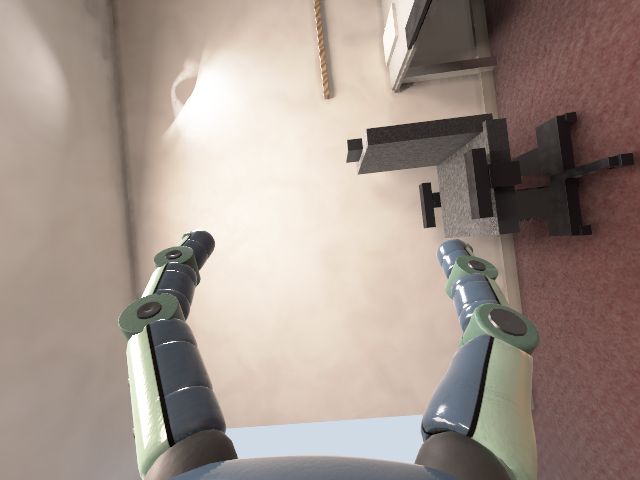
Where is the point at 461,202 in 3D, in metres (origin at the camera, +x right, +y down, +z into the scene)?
(0.794, -0.210, 1.420)

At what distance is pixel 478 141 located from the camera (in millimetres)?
1208

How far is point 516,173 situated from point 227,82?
6.761 feet

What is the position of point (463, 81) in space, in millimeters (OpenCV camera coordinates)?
(1085, -1199, 1913)

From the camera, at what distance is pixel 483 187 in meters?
1.081

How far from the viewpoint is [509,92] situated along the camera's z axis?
173.3cm

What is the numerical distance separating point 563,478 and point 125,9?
4651 mm

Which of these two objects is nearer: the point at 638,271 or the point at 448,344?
the point at 638,271

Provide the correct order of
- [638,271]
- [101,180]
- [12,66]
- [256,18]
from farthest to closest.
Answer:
[256,18] → [101,180] → [12,66] → [638,271]

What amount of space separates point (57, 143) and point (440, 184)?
2.388m

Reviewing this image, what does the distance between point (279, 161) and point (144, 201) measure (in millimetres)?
1126

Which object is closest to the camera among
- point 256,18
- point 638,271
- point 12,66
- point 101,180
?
point 638,271

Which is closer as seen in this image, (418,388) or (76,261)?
(76,261)

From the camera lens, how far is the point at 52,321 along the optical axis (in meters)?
1.402

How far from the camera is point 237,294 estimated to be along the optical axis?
1964mm

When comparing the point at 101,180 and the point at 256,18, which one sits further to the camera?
the point at 256,18

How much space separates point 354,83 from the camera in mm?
1953

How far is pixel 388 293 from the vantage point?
1.908 meters

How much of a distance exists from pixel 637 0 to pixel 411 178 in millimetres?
1181

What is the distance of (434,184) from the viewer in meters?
1.908

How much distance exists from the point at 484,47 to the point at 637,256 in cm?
170.1

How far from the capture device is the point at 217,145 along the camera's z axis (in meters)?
1.996

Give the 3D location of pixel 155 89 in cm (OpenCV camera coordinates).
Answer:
(-132.0, -120.8, 203.0)
